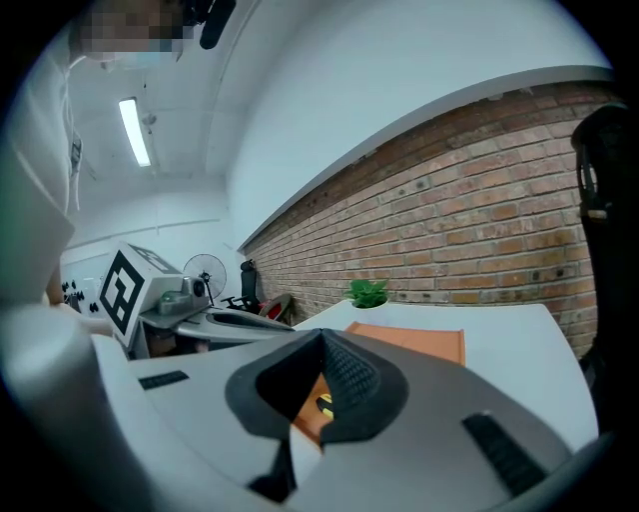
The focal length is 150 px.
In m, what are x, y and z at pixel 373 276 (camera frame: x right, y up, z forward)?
(0.289, -0.121, 0.796)

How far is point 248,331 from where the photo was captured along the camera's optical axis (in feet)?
0.40

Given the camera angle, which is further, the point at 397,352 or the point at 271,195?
the point at 271,195

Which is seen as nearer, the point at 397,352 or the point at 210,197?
the point at 397,352

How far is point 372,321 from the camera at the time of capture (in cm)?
38.2

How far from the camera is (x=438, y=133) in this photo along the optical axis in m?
0.42

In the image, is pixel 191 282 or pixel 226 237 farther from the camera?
pixel 226 237

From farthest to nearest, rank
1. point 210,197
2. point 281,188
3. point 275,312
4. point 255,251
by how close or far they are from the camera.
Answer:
point 210,197, point 255,251, point 275,312, point 281,188

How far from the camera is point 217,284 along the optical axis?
244.6cm

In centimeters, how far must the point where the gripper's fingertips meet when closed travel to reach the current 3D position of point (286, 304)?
140.4

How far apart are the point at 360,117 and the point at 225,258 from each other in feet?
10.73

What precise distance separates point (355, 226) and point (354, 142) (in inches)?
17.00

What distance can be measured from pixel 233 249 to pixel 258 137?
2342 millimetres

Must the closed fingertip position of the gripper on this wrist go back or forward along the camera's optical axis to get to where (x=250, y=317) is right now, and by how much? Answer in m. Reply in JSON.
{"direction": "forward", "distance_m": 0.055}

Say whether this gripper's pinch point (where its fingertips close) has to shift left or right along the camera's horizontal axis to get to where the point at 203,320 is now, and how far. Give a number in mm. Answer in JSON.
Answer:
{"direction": "left", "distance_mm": 108}

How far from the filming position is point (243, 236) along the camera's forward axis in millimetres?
2250

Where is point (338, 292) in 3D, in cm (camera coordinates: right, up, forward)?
(12.5, -26.5, 102.7)

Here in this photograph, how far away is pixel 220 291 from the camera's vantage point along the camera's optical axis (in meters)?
2.46

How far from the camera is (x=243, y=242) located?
90.40 inches

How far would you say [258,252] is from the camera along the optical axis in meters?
2.24

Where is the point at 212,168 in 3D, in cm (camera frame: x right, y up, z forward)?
(-234.2, 184.8, 257.7)

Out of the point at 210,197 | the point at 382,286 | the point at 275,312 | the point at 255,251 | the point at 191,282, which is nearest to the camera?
the point at 191,282

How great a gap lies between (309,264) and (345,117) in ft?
3.37

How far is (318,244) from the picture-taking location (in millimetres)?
1118

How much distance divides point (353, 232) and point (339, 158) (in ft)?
1.32

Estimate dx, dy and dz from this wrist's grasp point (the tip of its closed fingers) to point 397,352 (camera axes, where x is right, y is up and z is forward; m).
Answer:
(0.048, 0.001, -0.039)

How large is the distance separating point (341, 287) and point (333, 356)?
0.94 meters
